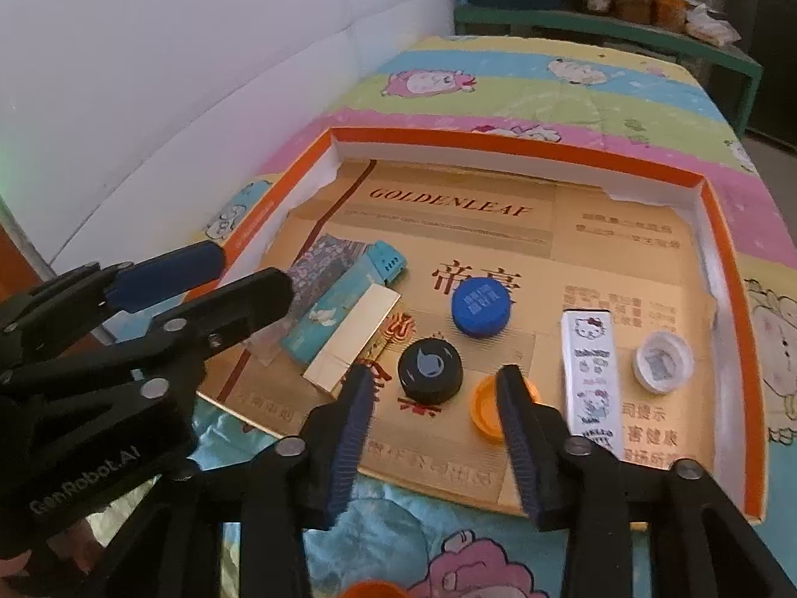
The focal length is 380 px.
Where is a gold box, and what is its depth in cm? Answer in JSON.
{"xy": [353, 338], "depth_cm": 17.0}
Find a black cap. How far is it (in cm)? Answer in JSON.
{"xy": [431, 370], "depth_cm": 16.3}
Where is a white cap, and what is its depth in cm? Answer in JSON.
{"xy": [662, 363], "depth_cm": 15.4}
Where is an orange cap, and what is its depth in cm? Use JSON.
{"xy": [484, 411], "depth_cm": 15.6}
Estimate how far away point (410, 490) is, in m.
0.140
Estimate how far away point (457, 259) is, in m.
0.214
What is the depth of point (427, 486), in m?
0.140
